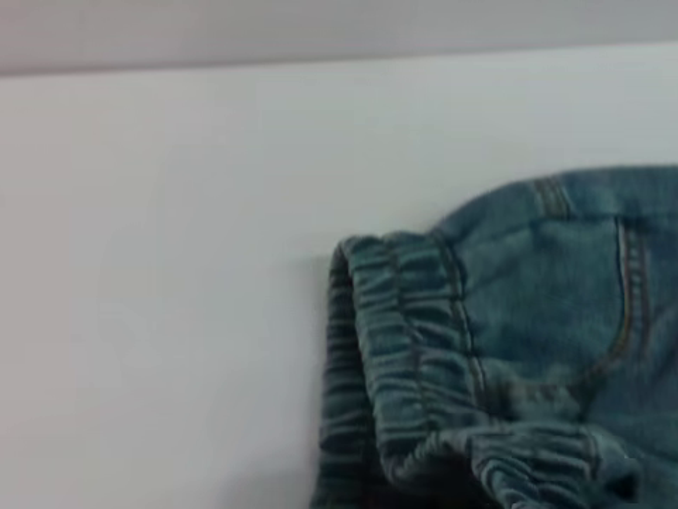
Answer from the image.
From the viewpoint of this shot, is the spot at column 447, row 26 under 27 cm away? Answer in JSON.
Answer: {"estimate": false}
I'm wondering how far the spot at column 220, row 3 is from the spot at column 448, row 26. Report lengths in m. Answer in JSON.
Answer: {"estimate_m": 0.125}
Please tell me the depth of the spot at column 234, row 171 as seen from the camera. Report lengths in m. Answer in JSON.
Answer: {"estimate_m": 0.445}
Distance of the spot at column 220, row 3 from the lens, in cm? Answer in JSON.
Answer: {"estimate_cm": 45.0}
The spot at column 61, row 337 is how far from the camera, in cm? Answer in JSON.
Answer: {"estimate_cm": 38.3}
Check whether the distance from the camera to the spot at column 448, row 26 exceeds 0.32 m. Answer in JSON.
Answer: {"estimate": true}
